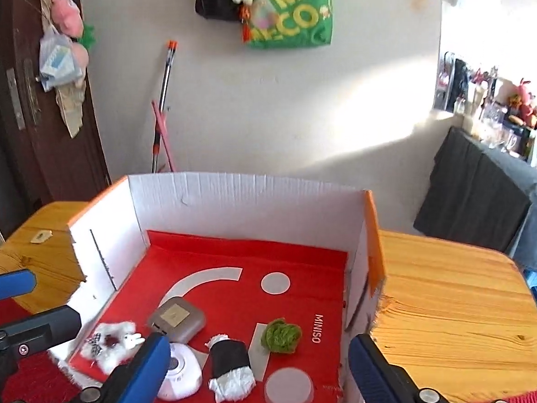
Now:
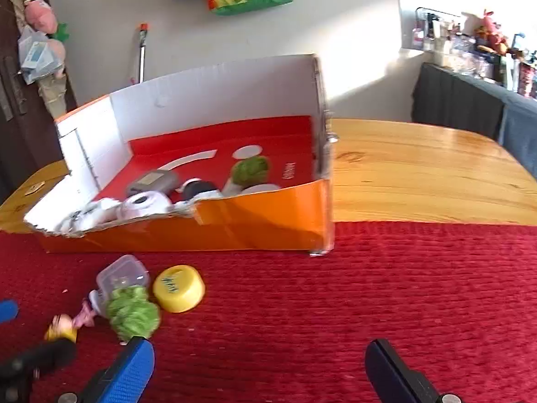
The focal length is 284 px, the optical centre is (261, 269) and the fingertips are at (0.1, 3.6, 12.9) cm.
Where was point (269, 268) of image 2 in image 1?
out of view
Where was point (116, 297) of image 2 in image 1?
out of view
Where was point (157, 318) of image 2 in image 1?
out of view
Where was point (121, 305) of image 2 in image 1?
out of view
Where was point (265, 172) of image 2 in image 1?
[295, 342]
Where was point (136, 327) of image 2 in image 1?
out of view
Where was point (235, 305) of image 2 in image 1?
out of view
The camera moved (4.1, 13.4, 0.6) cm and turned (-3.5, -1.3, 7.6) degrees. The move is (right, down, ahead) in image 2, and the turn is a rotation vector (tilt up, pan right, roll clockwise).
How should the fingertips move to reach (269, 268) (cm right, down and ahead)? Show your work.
In image 1: out of view, so can't triangulate
Depth ≈ 19.1 cm
Right of the camera = (x - centre x) · depth / focal length = (269 - 261) · 19.1 / 284 = 0.5 cm
Down from the camera = (y - centre y) · depth / focal length = (268 - 269) · 19.1 / 284 = -0.1 cm
From the fingertips = (right, down, depth) - fingertips = (0.5, -0.1, 19.1) - (0.1, 3.6, 12.9) = (0.4, -3.7, 6.2) cm
Between the fingers? no
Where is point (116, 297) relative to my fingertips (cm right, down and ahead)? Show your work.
In image 1: out of view, so can't triangulate
Depth ≈ 15.8 cm
Right of the camera ≈ -8.9 cm
Down from the camera ≈ 1.7 cm
From the fingertips = (right, down, depth) - fingertips = (-8.9, 1.7, 15.8) - (0.1, 3.6, 12.9) = (-9.0, -1.9, 2.9) cm
Between the fingers? no
